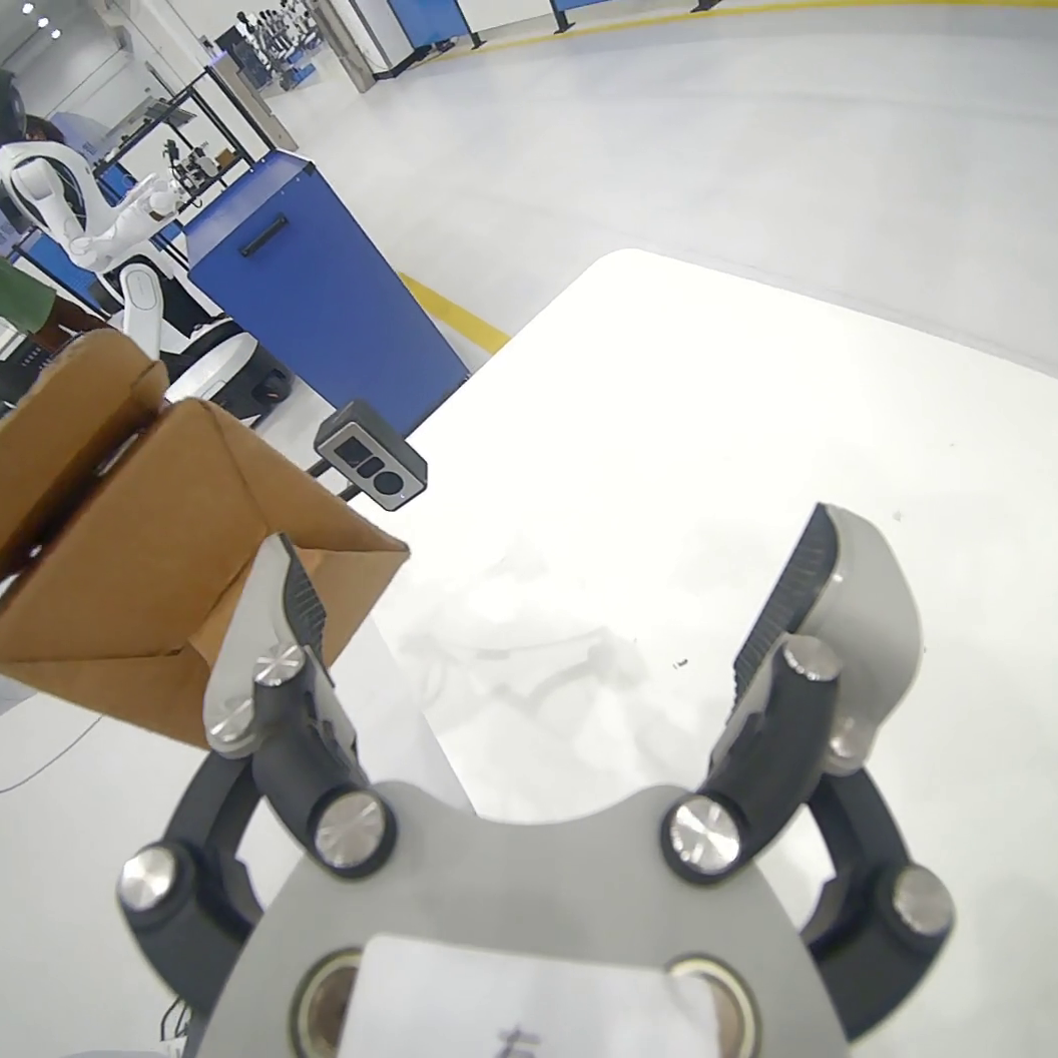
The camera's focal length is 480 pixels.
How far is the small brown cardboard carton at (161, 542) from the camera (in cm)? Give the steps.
Actual size ≈ 9.1 cm
Opposite edges: (50, 692), (247, 428)
Size in pixels = √((247 − 50)² + (692 − 428)²) = 329 px
Distance = focal length × actual size ÷ size in pixels = 480 × 9.1 ÷ 329 = 13.3 cm
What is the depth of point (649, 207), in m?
1.947
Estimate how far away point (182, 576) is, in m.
0.137
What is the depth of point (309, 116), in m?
5.428
